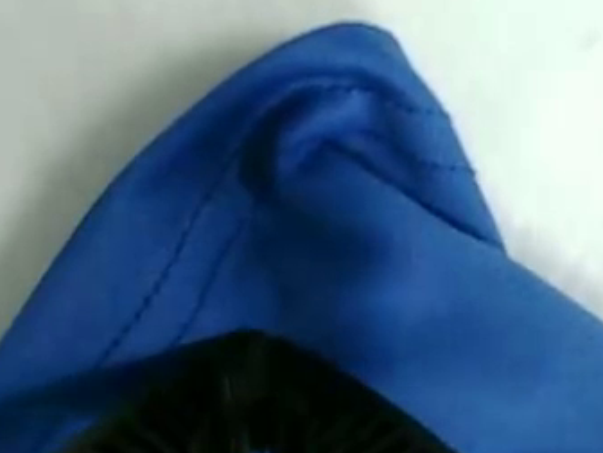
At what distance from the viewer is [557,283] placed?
0.12 metres

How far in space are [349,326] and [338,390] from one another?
12mm

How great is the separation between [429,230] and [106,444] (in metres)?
0.05

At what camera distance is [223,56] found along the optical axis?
0.389 feet

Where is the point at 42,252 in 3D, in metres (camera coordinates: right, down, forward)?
(-0.038, 0.004, 0.121)

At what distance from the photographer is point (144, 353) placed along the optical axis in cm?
12.2

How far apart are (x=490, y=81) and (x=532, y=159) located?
0.01 metres

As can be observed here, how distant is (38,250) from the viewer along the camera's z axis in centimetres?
12.1

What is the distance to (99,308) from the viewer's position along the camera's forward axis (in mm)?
120

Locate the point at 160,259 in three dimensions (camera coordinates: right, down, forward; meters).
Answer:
(-0.021, 0.005, 0.120)

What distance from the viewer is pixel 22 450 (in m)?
0.12

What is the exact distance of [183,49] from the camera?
0.388 feet

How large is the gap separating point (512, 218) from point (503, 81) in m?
0.02

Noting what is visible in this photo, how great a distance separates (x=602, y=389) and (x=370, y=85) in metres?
0.06

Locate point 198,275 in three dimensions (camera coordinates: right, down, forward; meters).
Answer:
(-0.015, 0.007, 0.121)

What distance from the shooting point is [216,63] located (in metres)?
0.12

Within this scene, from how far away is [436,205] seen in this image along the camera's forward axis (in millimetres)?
118

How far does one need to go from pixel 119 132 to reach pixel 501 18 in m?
0.06
